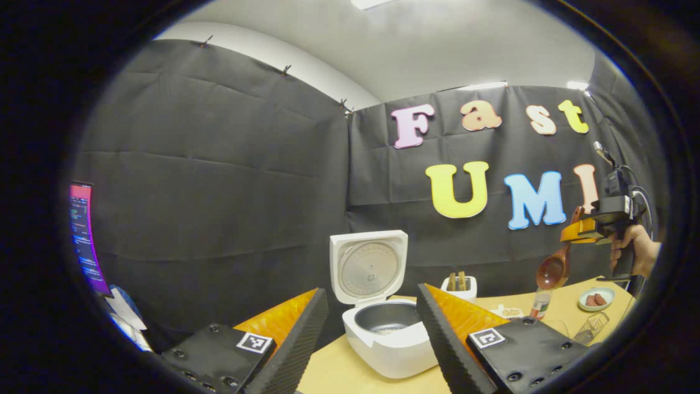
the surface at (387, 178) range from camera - 119 cm
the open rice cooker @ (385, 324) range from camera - 55 cm
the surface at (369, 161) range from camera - 131 cm
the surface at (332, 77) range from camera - 230 cm
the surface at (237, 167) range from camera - 74 cm
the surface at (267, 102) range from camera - 89 cm
